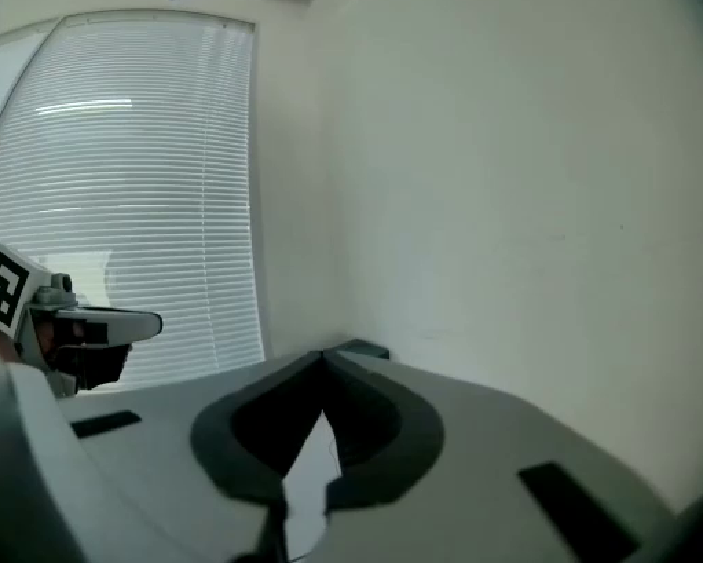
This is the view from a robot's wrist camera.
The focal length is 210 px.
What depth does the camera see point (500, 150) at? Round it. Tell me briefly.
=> Close to 30 cm.
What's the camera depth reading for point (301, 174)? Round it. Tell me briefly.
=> About 69 cm.
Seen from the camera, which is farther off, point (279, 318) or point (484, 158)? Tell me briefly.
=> Point (279, 318) is deeper.
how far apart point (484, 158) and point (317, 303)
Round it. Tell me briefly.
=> Straight line: 64 cm.
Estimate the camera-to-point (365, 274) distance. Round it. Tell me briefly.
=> Close to 65 cm.
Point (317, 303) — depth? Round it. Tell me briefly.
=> 74 cm, roughly.
